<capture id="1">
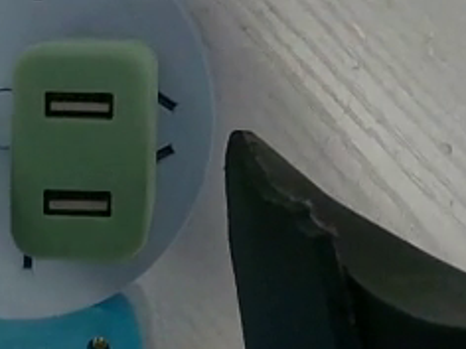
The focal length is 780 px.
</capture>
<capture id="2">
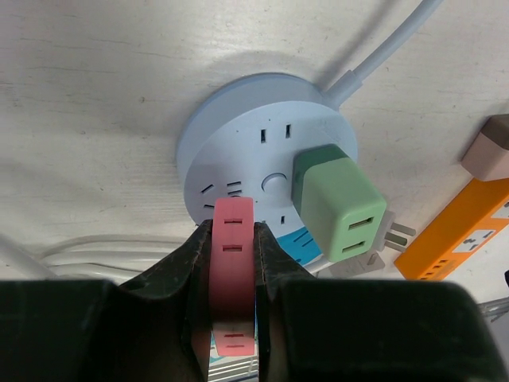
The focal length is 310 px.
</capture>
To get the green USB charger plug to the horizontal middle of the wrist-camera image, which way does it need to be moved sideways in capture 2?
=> left
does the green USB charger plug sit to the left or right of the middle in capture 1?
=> left
